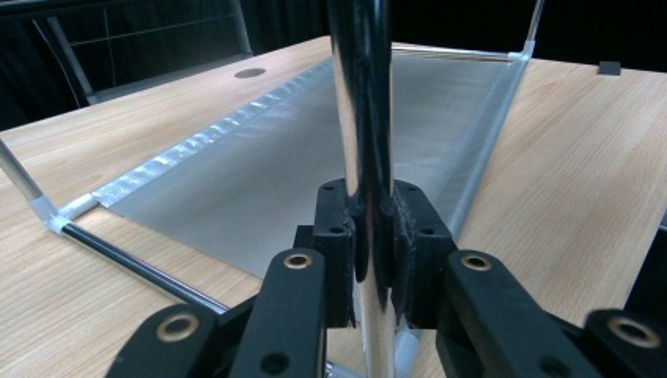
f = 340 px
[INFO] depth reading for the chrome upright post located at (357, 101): 73 mm.
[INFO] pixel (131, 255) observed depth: 220 mm.
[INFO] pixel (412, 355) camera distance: 143 mm.
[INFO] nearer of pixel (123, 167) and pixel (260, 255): Pixel (260, 255).
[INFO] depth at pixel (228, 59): 1781 mm.
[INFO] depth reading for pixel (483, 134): 305 mm.
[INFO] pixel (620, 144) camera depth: 272 mm.
